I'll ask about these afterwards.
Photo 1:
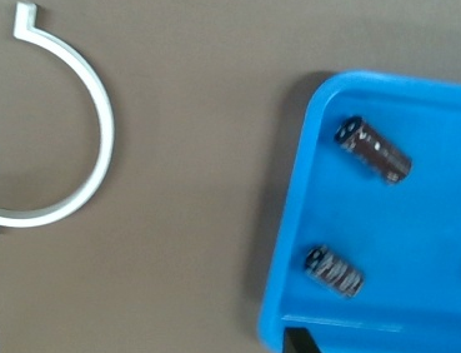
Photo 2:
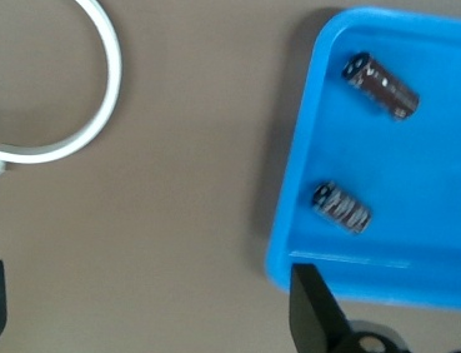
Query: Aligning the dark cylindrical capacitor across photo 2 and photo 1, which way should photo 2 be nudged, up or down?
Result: down
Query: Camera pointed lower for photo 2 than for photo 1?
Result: yes
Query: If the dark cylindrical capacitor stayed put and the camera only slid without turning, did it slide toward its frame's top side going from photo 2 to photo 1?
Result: yes
